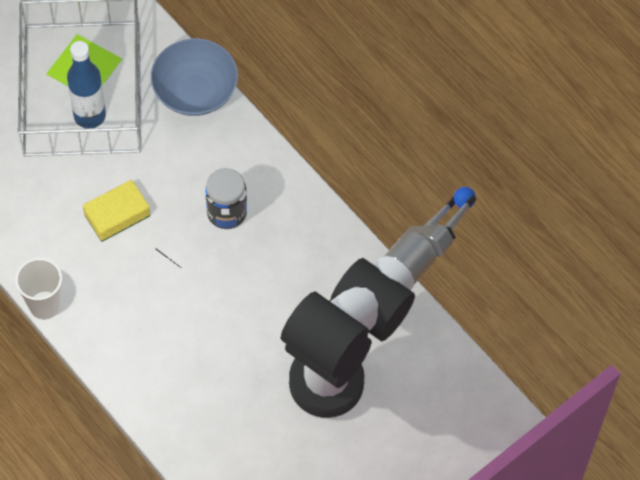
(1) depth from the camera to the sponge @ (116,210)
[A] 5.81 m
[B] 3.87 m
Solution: B
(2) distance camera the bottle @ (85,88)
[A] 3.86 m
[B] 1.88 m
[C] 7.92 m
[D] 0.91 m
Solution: A
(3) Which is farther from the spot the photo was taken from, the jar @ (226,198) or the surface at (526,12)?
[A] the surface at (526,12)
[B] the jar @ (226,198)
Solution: A
